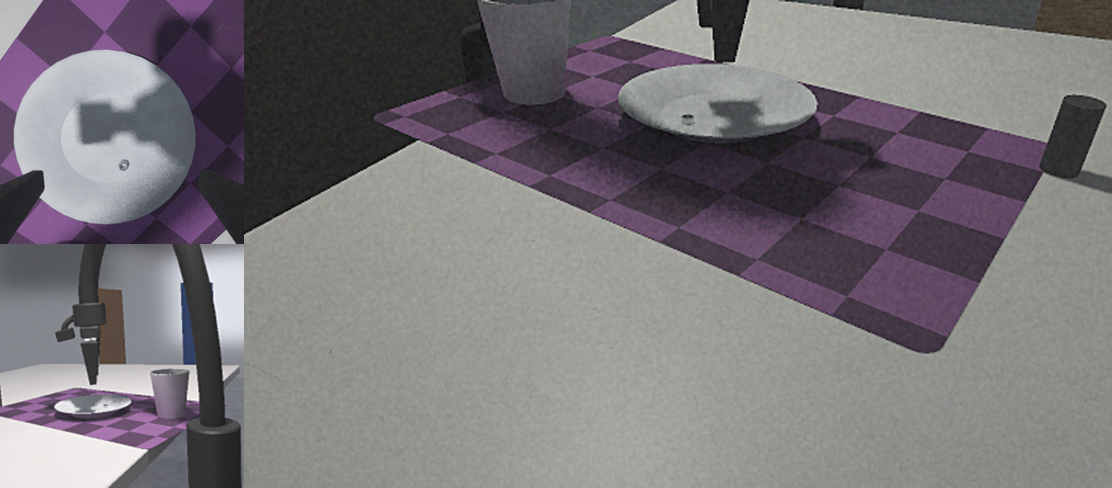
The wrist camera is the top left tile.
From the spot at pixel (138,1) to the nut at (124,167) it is 164 millimeters.
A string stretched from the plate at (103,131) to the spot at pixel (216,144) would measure 126 millimeters.
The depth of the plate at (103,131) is 162 millimeters.
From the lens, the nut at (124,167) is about 167 millimeters away.
